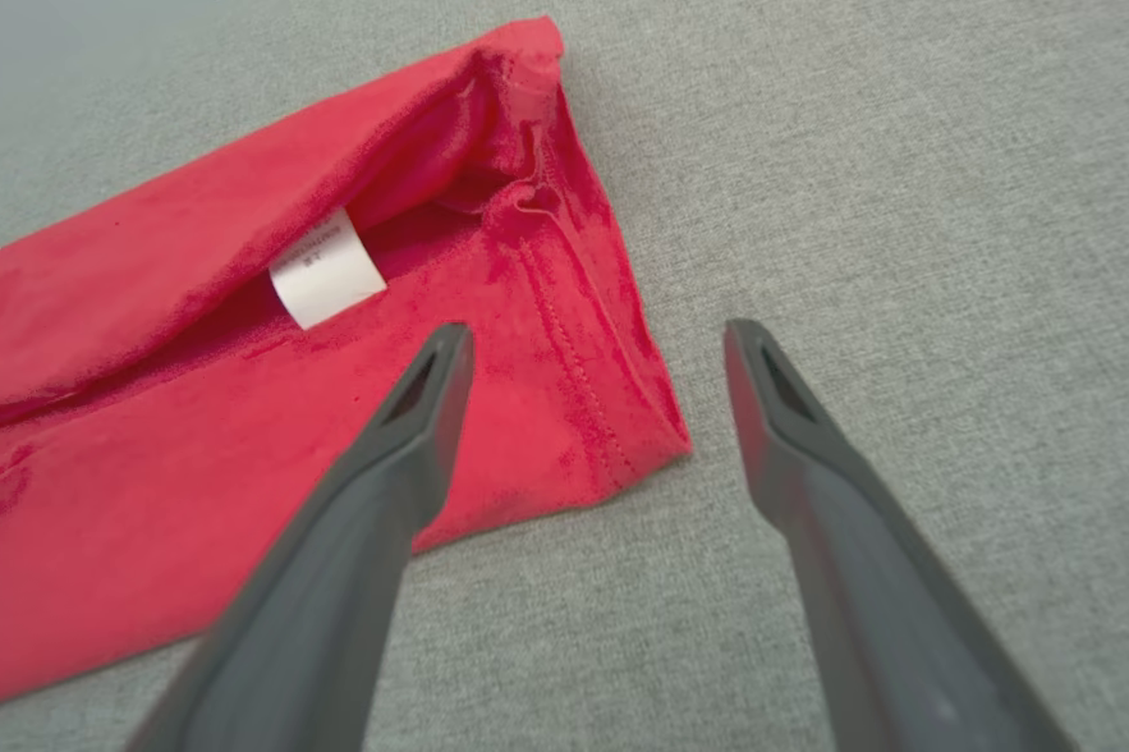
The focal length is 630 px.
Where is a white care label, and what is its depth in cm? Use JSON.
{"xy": [322, 274], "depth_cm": 18.0}
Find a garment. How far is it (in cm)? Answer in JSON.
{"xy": [78, 417], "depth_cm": 19.2}
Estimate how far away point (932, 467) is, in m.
0.133
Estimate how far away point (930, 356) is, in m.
0.145
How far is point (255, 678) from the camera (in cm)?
5.5
